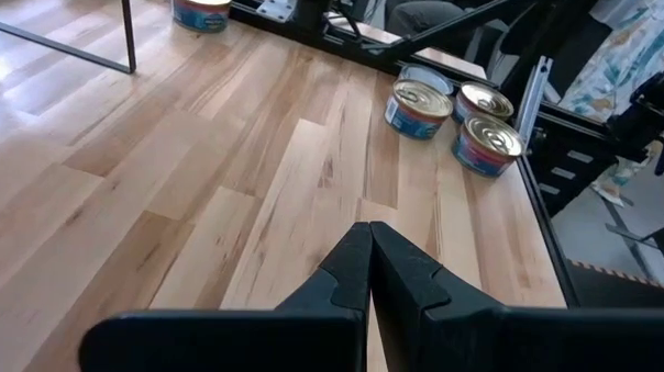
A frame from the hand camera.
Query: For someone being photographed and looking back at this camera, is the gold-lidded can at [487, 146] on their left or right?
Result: left
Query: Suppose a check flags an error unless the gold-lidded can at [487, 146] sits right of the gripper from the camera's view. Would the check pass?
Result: yes
